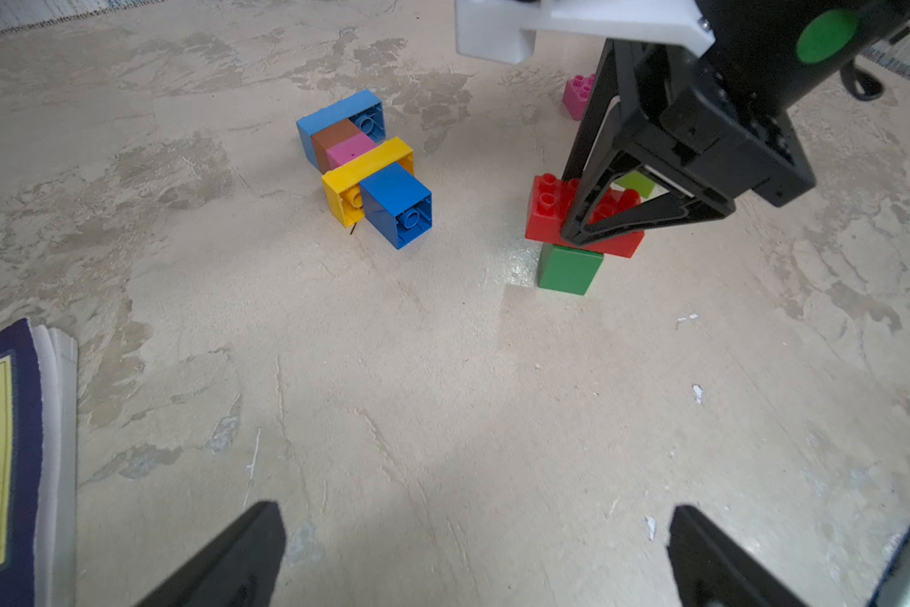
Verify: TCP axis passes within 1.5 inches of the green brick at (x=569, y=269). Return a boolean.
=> False
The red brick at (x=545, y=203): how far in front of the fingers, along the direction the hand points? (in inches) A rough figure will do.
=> 6
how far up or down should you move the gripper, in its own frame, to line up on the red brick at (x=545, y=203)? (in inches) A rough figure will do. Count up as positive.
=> 1
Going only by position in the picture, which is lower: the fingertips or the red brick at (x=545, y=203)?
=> The fingertips
